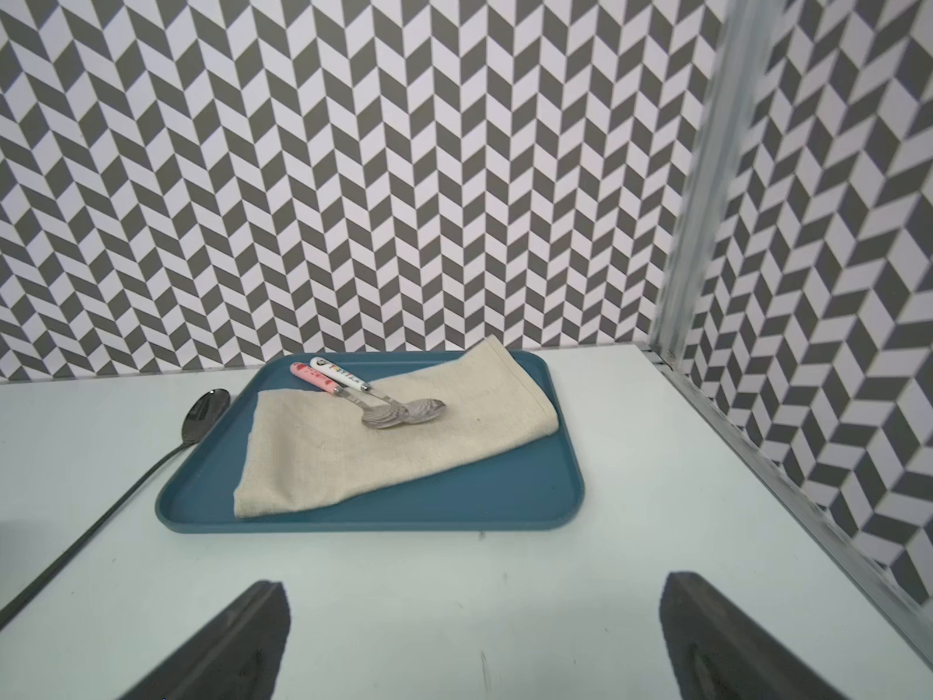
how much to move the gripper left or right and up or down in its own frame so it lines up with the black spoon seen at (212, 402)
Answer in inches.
left 8.4 inches; down 4.1 inches
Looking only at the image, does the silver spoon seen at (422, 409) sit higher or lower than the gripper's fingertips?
higher
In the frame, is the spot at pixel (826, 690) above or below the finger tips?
below
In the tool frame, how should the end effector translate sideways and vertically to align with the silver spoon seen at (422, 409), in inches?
left 0.7 inches; down 3.7 inches
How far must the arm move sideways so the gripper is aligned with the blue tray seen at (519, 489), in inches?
right 2.2 inches
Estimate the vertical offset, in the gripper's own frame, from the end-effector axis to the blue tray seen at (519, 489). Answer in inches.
down 4.6 inches
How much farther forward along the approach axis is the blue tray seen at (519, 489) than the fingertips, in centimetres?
15.4 centimetres
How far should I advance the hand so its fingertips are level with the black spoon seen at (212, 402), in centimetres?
24.3 centimetres
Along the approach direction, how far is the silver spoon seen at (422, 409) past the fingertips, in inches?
8.5 inches
